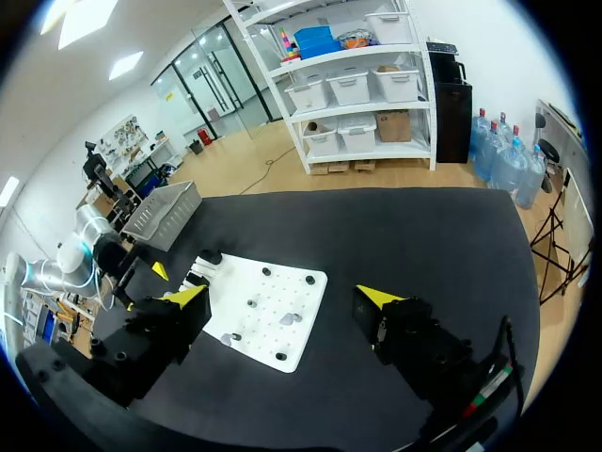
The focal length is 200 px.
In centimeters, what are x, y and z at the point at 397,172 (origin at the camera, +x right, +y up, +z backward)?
(88.9, 38.7, -143.1)

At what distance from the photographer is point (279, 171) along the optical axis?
2.091 meters

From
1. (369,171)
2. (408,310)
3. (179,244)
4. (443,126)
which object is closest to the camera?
(408,310)

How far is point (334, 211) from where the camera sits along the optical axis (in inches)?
14.72

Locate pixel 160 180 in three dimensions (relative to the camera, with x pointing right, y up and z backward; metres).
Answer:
(-2.656, 0.818, -3.437)

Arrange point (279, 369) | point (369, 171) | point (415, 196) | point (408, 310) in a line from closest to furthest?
1. point (408, 310)
2. point (279, 369)
3. point (415, 196)
4. point (369, 171)

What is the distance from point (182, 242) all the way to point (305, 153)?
4.773ft

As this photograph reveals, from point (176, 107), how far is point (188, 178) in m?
2.313

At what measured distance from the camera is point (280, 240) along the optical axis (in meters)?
0.374

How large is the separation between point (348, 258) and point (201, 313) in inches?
9.81

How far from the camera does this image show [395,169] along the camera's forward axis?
57.63 inches

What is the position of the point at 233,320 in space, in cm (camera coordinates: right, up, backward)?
(-9.0, -16.4, -28.6)

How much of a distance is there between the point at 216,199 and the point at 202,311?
54.2cm

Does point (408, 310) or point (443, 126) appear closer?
point (408, 310)

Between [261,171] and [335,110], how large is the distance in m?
1.208

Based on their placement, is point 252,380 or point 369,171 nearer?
point 252,380

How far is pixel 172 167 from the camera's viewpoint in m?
3.821

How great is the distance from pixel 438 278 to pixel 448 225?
0.329ft

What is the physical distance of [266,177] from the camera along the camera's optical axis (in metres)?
2.107

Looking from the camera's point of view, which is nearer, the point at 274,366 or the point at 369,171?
the point at 274,366

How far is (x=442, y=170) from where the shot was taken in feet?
4.048

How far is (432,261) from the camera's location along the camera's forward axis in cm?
23.3

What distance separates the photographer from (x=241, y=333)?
0.872 ft
